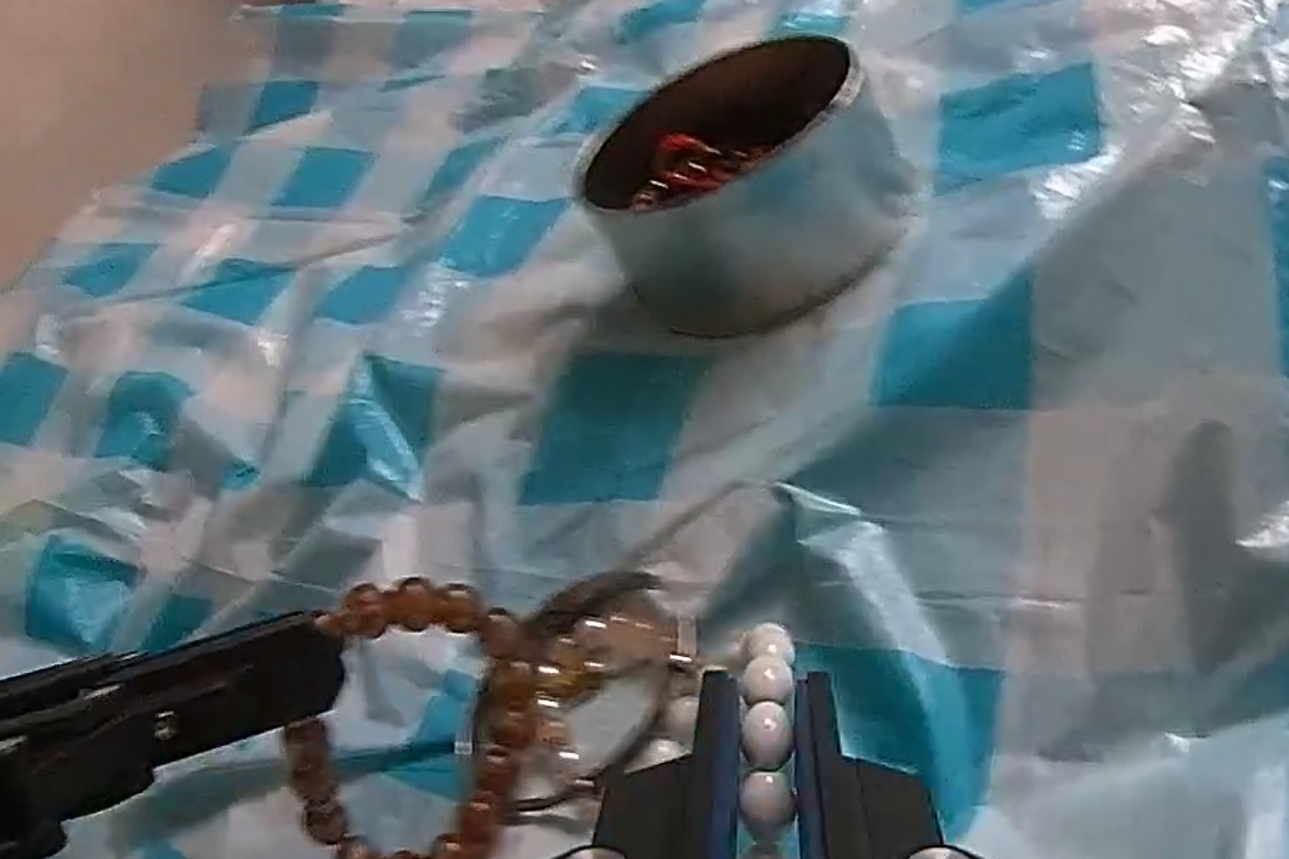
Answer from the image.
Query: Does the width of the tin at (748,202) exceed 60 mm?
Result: yes
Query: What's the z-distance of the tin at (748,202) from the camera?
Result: Around 9.0 in.
